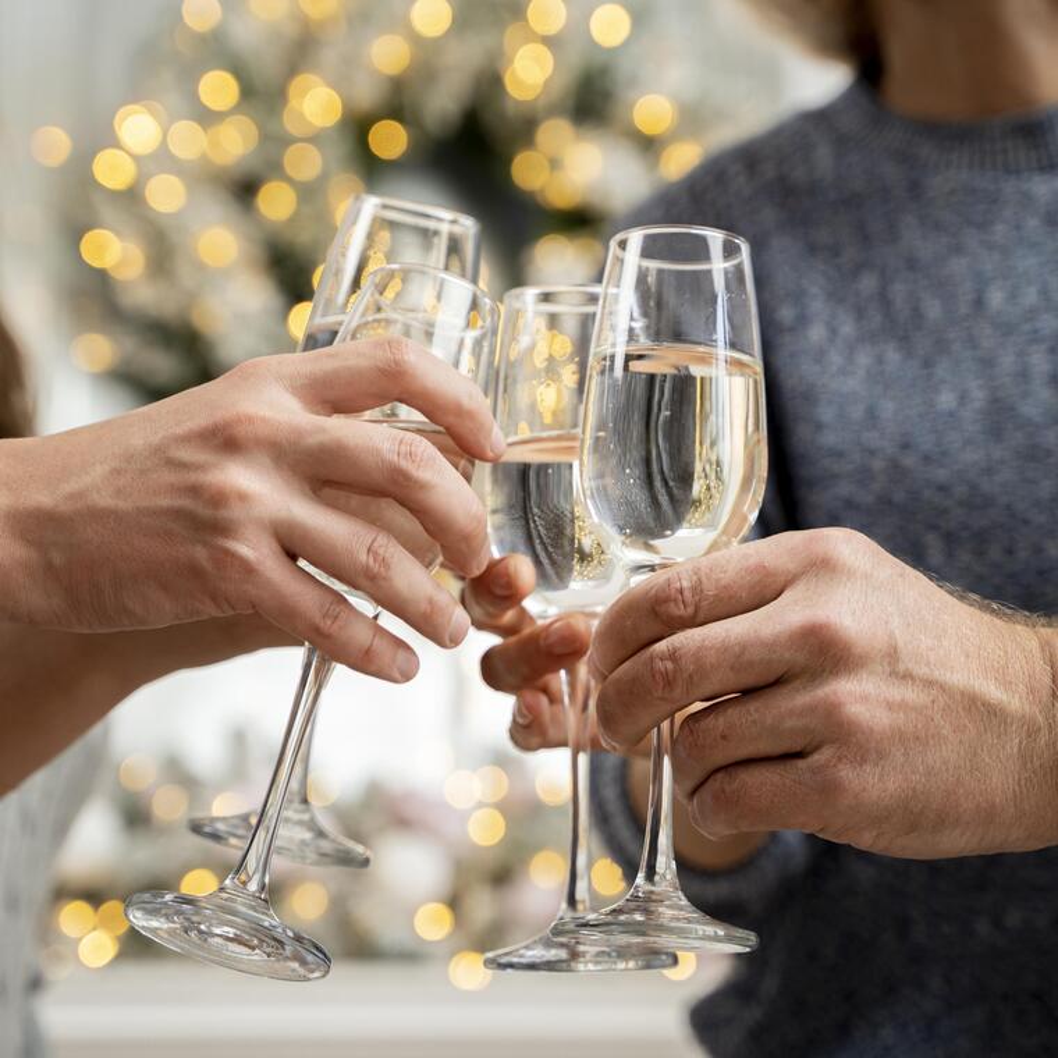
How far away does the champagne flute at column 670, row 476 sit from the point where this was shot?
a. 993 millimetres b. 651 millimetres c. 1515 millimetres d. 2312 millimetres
b
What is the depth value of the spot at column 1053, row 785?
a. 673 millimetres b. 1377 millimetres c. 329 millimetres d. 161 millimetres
a
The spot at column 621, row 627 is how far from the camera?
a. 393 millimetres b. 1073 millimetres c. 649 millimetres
c
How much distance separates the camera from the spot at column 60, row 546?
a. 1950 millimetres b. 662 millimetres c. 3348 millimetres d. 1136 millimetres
b
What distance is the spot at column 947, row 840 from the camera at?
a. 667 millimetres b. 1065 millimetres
a
